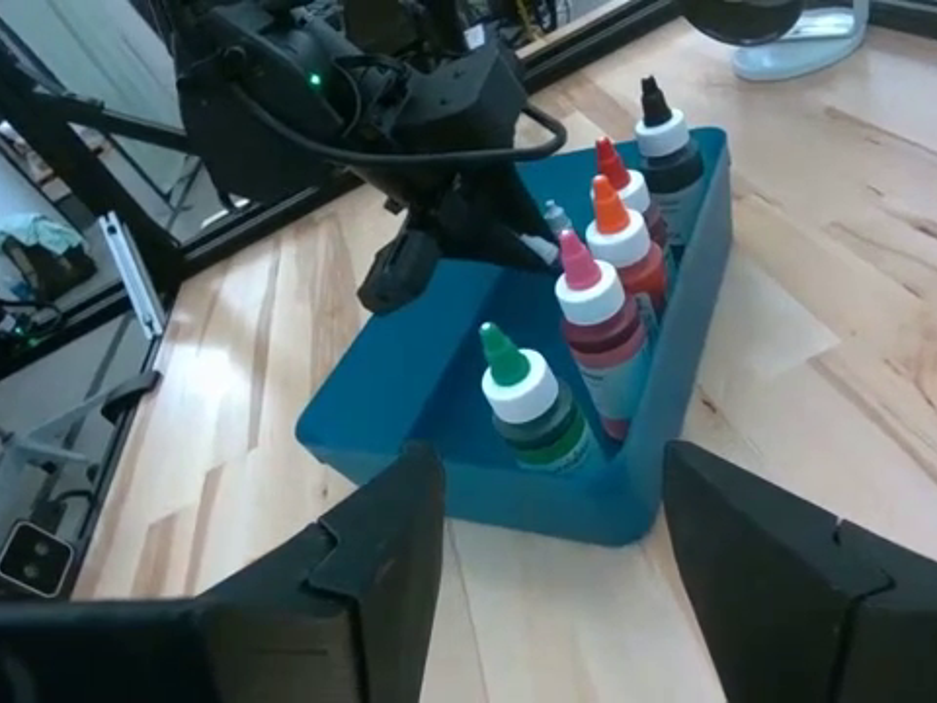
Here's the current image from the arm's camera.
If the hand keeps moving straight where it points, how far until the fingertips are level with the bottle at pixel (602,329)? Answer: around 16.3cm
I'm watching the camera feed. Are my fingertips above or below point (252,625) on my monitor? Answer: above
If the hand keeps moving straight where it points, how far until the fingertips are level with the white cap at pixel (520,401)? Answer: around 12.5cm
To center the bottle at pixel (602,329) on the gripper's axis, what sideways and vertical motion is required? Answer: 3.5cm right and 2.9cm down
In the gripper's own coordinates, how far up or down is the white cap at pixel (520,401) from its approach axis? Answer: 4.5cm down
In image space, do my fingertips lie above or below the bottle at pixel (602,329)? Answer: below
